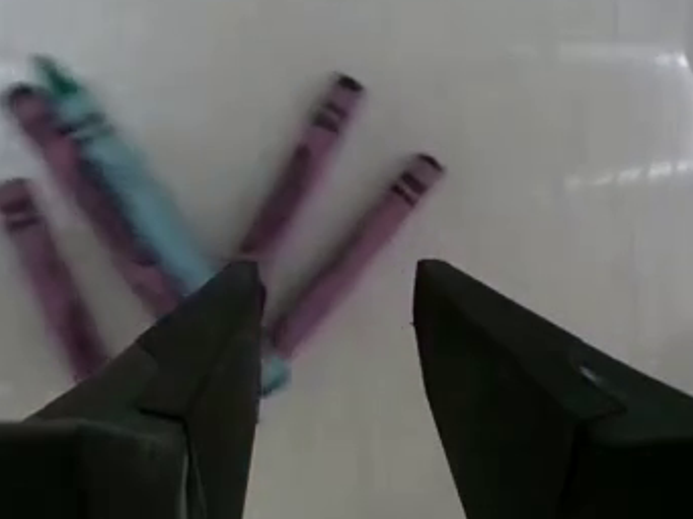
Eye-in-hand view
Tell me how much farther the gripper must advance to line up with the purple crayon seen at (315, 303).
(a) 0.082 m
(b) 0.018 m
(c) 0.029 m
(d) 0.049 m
(d)
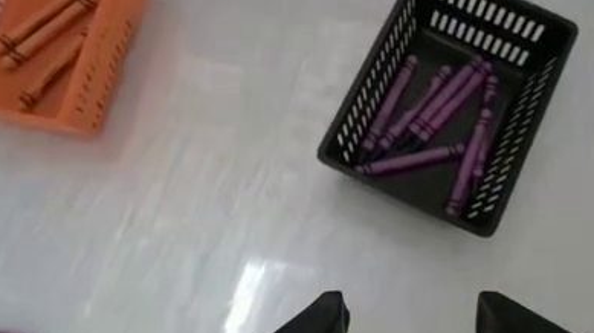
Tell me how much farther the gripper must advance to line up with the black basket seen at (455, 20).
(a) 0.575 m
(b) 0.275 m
(b)
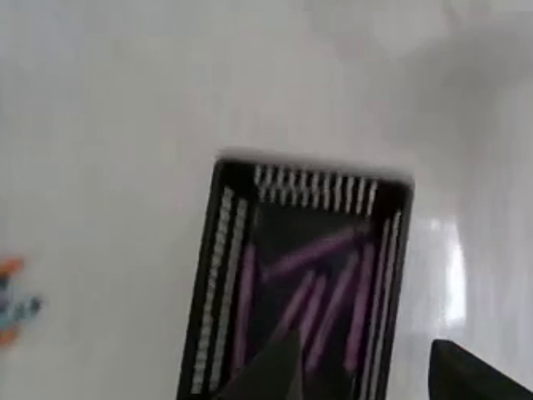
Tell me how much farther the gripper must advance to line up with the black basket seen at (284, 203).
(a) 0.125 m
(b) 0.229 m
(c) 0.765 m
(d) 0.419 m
(b)
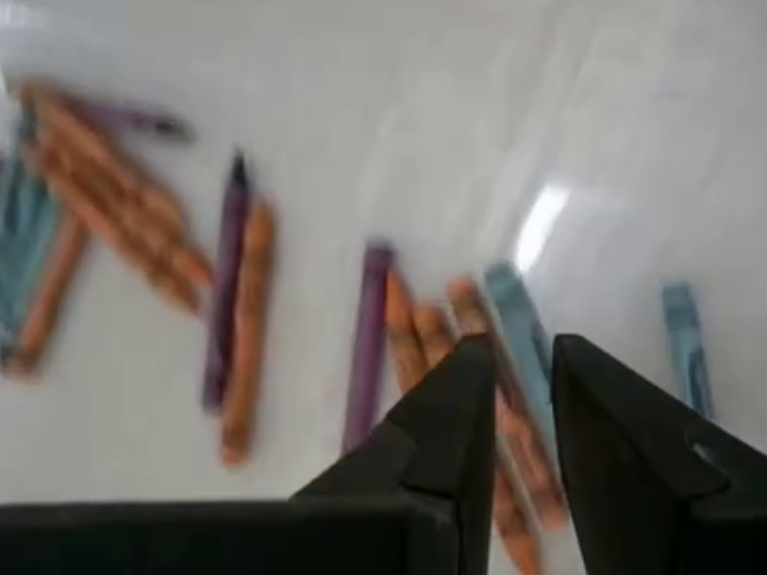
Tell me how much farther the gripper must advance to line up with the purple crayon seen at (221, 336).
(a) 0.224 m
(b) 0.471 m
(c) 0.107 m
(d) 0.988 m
(c)
